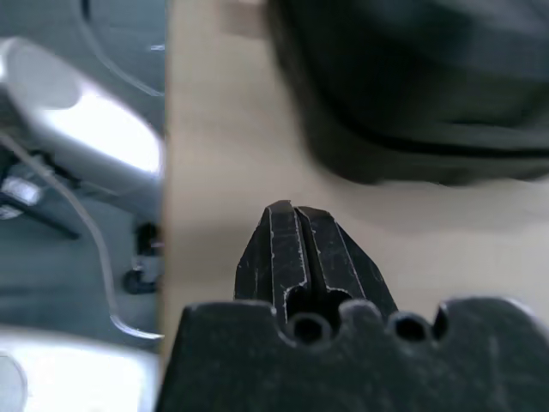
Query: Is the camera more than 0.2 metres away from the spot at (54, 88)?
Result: Yes.
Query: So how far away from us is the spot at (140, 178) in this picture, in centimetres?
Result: 36.0 centimetres.
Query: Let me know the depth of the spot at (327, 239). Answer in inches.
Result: 2.9 inches.
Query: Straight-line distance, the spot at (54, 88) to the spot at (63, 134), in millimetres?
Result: 40 millimetres.
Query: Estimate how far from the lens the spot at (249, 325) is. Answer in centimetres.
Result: 5.6 centimetres.
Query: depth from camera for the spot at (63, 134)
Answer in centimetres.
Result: 29.6 centimetres.
